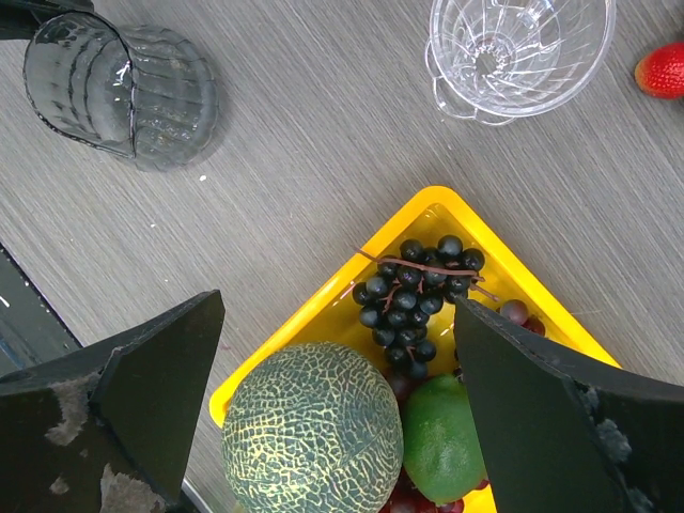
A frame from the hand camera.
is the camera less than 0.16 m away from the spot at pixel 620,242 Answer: Nope
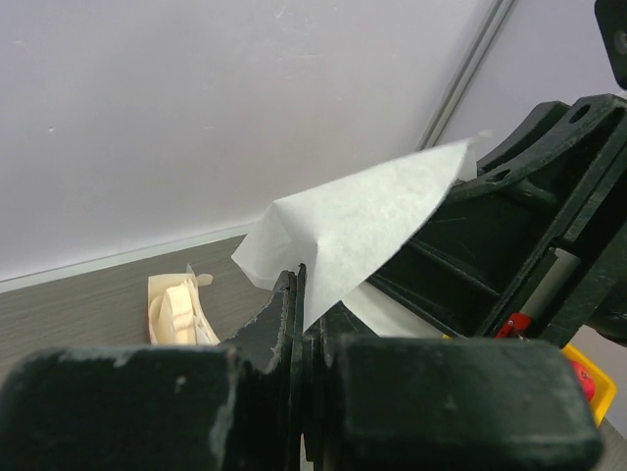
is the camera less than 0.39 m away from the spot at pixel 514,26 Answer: Nope
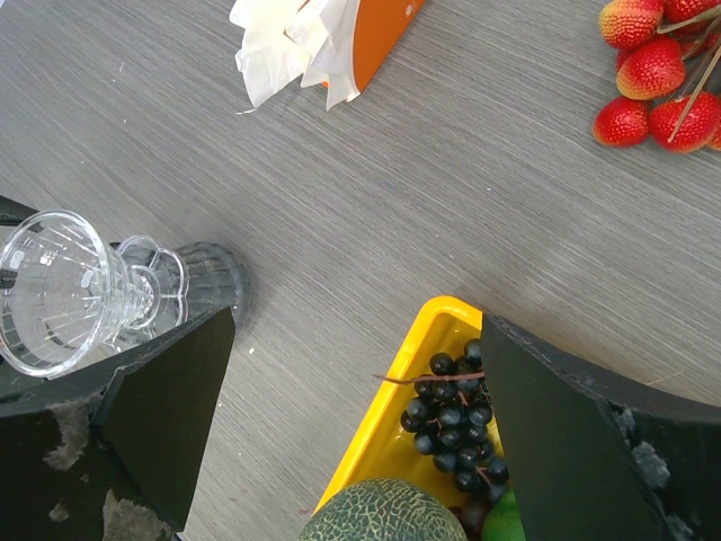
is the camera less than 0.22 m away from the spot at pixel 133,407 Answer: Yep
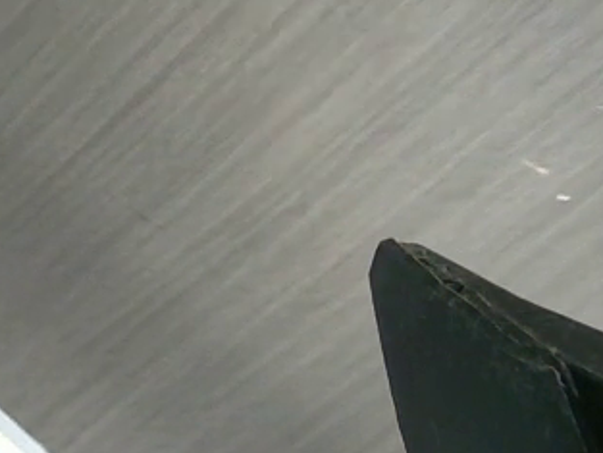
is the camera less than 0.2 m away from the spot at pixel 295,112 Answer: Nope
